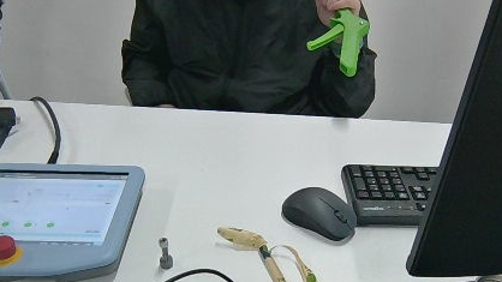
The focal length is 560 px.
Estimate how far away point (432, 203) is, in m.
0.427
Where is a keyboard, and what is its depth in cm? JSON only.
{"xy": [384, 195], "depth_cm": 79.3}
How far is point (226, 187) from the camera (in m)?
0.825
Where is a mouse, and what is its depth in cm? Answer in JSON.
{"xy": [318, 210], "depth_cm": 73.9}
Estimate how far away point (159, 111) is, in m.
1.024
